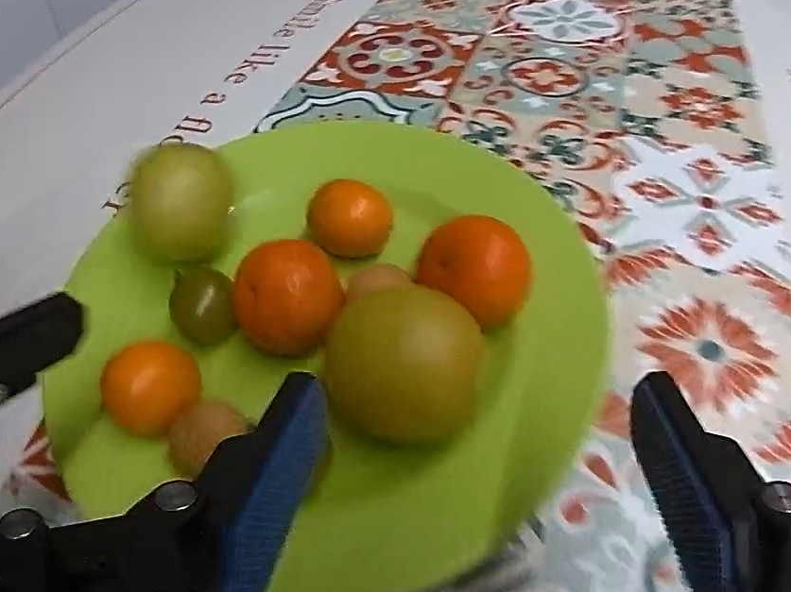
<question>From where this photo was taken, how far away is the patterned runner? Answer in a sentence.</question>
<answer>The patterned runner has a depth from the camera of 39.2 centimeters.</answer>
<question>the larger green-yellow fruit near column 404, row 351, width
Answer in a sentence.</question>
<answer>The span of the larger green-yellow fruit near column 404, row 351 from edge to edge is 4.6 centimeters.</answer>
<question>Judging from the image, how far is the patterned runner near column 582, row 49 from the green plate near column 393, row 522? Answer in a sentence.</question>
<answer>The estimated distance from the green plate near column 393, row 522 to the patterned runner near column 582, row 49 is 33.2 centimeters.</answer>
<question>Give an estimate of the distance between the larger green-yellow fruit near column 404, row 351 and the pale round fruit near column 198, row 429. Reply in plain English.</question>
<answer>Straight-line distance, the larger green-yellow fruit near column 404, row 351 to the pale round fruit near column 198, row 429: 7.2 centimeters.</answer>
